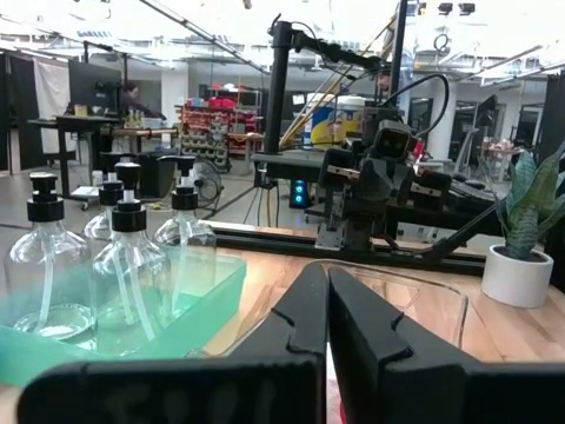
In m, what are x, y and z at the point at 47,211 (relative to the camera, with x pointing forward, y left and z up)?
(0.392, 0.238, 0.001)

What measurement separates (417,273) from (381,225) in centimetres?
11.7

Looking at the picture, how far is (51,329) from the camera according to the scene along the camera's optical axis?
15.95 inches

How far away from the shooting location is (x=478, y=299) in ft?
2.105

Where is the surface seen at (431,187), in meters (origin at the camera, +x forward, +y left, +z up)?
(0.597, -0.237, 0.038)

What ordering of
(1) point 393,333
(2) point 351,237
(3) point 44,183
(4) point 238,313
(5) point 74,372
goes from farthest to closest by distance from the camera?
(2) point 351,237
(4) point 238,313
(3) point 44,183
(1) point 393,333
(5) point 74,372

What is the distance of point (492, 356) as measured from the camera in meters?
0.484

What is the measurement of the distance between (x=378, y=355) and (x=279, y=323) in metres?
0.019

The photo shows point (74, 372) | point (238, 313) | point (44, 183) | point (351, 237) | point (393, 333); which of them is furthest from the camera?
point (351, 237)

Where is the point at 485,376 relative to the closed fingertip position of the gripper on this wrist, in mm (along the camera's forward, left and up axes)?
(-74, -5, 5)

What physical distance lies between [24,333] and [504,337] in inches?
22.98

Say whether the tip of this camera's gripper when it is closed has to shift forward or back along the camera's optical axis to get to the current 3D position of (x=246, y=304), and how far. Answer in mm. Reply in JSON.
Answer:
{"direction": "forward", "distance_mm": 458}

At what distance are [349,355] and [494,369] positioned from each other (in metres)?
0.046

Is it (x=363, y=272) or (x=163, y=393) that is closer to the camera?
(x=163, y=393)

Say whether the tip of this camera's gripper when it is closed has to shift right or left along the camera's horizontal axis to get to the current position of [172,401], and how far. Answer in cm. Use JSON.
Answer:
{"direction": "left", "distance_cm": 2.4}

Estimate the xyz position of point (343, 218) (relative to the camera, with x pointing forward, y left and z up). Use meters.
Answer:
(0.727, -0.116, -0.012)

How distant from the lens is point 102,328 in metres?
0.418

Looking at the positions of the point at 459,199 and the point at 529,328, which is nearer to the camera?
the point at 529,328

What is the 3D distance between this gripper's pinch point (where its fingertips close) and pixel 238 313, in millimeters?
454

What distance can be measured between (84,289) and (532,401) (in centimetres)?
47.7

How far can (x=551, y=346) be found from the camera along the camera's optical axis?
0.507m

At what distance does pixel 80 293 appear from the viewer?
436 millimetres

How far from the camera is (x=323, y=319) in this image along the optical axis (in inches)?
2.82

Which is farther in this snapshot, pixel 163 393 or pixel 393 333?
pixel 393 333

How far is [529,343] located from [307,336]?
0.582 m

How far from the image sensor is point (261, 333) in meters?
0.067

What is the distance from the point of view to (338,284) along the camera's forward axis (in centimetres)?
9.1
